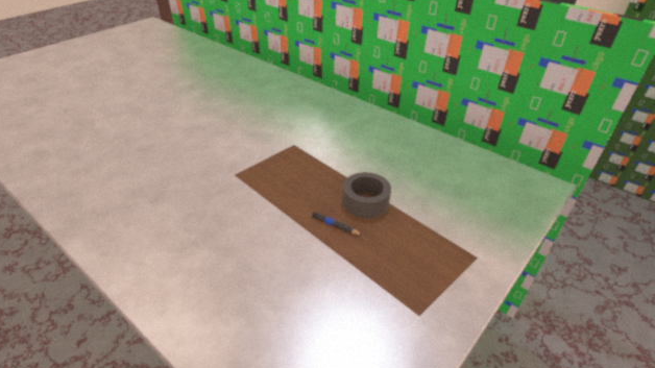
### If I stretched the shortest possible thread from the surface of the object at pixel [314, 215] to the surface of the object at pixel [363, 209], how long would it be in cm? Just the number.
4.4

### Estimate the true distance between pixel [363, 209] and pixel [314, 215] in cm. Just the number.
11.0

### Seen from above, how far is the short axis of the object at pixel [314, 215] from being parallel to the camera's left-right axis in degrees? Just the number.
61

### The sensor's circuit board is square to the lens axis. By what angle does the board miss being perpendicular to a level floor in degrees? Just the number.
39

